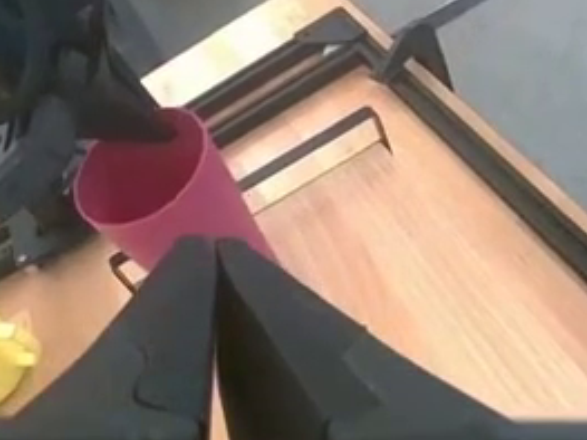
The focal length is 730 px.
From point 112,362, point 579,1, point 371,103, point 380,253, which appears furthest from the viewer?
point 579,1

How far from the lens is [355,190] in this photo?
0.687 meters

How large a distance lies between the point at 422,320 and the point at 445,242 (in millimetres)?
72

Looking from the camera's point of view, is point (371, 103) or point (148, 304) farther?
point (371, 103)

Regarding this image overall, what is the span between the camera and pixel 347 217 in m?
0.672

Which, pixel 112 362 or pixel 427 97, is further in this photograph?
pixel 427 97

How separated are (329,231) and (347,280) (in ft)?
0.182

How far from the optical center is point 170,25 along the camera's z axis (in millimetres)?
2587

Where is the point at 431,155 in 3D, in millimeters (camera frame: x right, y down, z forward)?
(118, -58, 683)

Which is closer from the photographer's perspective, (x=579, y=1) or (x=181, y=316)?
(x=181, y=316)

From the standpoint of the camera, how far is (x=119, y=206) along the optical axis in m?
0.413

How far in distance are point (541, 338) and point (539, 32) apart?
4.944 ft

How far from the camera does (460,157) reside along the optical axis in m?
0.668

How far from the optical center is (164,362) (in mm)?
70

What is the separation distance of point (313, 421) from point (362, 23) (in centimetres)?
78.5

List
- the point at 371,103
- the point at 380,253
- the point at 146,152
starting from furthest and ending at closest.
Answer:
the point at 371,103
the point at 380,253
the point at 146,152

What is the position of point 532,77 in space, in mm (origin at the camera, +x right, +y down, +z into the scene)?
(542, -337, 1825)

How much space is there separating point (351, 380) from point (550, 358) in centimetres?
50.8

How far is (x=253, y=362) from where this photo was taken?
85mm

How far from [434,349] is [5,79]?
1.249ft

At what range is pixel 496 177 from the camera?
25.17 inches

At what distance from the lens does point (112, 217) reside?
40.3cm

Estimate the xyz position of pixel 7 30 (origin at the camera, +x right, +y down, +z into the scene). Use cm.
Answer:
(-12.7, -8.5, 30.6)
